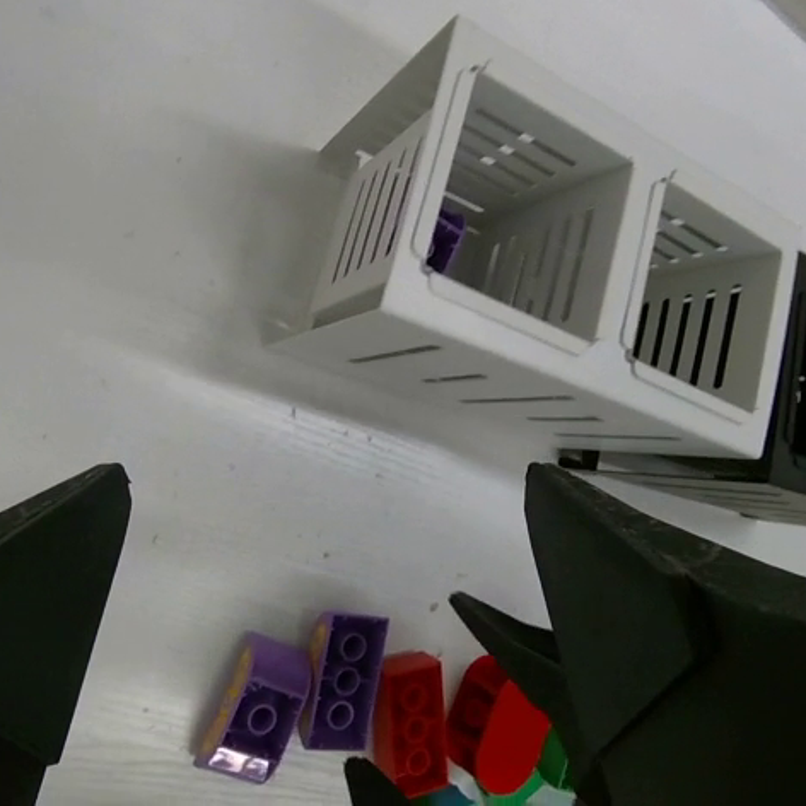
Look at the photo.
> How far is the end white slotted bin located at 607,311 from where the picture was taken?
245mm
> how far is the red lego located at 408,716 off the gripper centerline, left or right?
36mm to the right
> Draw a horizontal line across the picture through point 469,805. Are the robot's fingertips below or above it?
above
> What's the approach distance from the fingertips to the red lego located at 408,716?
7mm
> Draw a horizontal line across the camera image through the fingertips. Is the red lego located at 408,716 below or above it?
below
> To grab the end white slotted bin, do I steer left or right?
right
